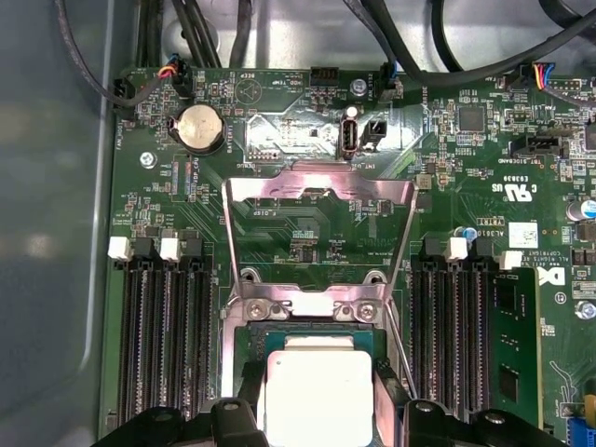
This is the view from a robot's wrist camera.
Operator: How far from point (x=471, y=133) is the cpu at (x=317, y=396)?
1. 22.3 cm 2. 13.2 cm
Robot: 2
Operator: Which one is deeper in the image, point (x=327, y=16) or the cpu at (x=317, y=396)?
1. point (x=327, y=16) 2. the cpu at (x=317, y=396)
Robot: 1
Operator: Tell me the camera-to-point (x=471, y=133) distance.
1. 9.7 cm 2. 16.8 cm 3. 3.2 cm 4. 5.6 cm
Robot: 2
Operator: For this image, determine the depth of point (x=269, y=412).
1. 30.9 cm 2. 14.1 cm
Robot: 2
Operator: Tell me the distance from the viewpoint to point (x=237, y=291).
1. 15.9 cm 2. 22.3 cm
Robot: 1
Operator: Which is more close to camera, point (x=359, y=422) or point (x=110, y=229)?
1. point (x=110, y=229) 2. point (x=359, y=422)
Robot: 2
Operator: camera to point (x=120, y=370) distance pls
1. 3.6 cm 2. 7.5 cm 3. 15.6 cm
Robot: 3
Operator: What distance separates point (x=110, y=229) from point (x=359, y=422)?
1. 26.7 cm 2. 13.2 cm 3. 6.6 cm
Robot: 2
